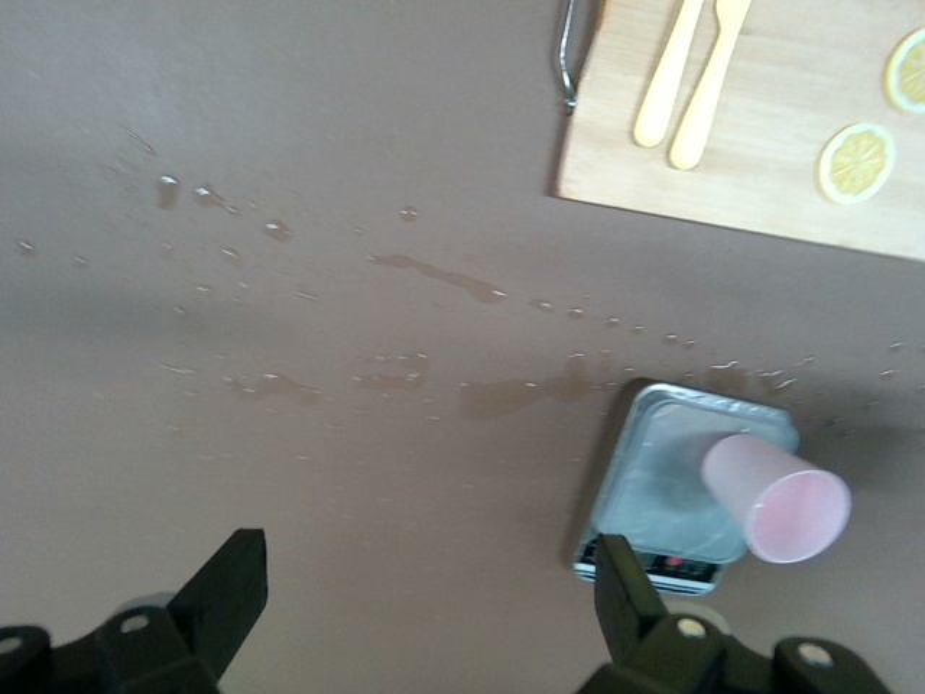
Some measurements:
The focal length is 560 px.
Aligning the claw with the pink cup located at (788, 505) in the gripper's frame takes 23.7 cm right and 6.5 cm down.
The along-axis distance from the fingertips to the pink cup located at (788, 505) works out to 22.5 cm.
